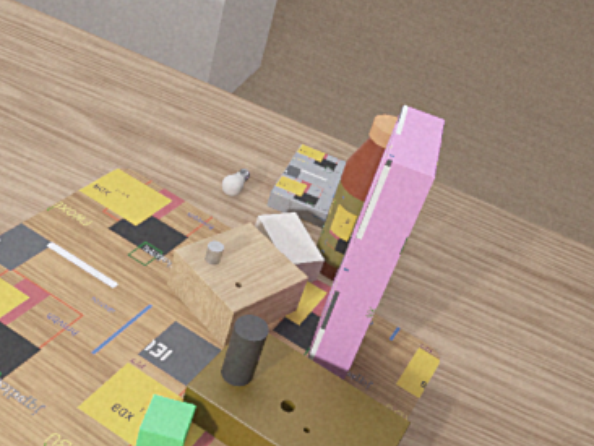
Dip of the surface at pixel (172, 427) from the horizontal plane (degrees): 1
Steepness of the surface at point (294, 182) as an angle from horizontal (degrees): 0
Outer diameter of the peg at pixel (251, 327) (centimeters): 2.2
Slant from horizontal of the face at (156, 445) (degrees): 90
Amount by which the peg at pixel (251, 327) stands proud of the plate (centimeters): 4.6
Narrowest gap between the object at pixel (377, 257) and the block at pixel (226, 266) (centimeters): 2.0
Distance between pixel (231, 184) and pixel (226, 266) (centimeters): 13.8
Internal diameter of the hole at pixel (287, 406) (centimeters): 1.0
